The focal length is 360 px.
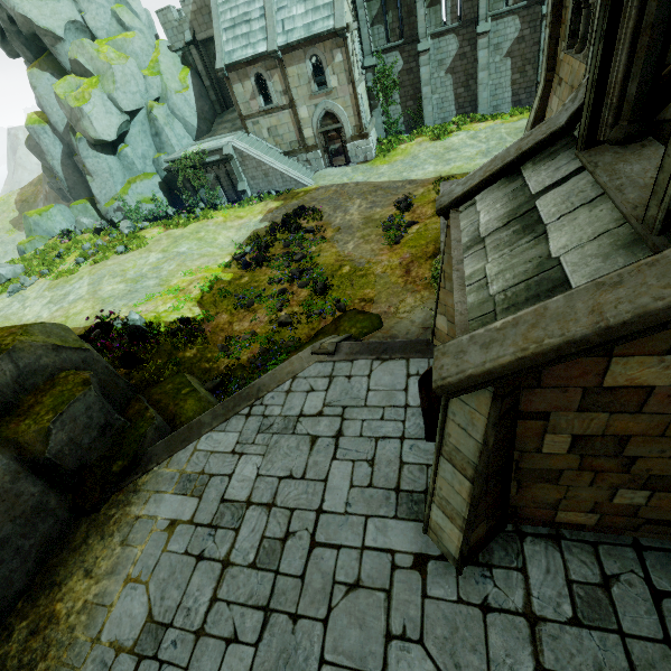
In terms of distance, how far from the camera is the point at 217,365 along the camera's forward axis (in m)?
13.1

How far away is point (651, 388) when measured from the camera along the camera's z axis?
134 inches

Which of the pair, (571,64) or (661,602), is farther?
(571,64)

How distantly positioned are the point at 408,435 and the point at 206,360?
8597mm

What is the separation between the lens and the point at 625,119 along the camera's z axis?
4.33 metres

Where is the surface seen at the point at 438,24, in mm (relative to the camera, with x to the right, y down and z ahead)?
(6730, -20356, 23686)

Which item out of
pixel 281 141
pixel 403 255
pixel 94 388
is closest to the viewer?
pixel 94 388

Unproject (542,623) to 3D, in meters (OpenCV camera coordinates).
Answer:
(2.94, 4.09, 5.04)

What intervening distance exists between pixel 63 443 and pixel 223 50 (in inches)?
1007

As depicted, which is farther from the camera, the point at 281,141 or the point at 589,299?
the point at 281,141

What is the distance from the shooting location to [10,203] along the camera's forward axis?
5520cm

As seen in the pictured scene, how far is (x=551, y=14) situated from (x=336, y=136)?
1784 centimetres

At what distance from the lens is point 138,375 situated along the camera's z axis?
12359 mm

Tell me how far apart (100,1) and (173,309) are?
2540 centimetres

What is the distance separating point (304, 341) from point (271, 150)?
1940 cm

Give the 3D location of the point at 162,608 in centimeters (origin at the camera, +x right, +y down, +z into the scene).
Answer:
(-313, 496, 644)

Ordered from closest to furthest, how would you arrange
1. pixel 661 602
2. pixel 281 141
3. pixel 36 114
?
pixel 661 602 < pixel 281 141 < pixel 36 114

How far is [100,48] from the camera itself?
24463 millimetres

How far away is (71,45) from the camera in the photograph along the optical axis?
23.9 m

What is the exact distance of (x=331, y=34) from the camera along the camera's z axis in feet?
69.7

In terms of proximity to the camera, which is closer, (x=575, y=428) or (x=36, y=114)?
(x=575, y=428)

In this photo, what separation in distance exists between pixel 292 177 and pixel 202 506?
22.7 meters

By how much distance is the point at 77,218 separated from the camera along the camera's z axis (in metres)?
26.1
